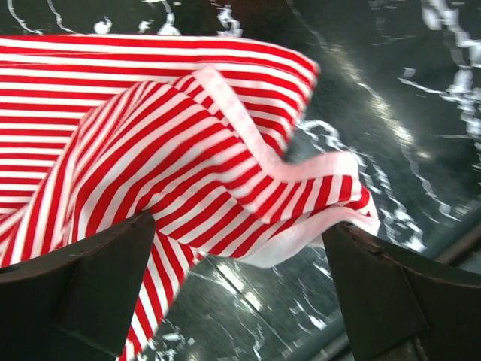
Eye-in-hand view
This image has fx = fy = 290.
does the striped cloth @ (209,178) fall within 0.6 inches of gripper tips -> no
